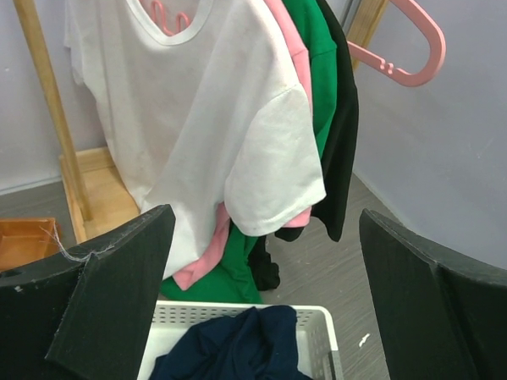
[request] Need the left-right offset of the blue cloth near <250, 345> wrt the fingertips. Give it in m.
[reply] left by 0.023 m
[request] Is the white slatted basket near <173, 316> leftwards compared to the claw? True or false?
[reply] true
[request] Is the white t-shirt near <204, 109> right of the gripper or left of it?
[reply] left
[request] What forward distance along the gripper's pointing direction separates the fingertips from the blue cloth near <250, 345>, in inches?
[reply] 0.8 in
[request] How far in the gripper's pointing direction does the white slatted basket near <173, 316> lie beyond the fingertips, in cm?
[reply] 7.2 cm
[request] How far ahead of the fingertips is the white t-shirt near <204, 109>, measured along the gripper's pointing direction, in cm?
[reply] 21.0 cm
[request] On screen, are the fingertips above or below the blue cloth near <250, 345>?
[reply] above
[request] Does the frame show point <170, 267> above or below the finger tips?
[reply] below
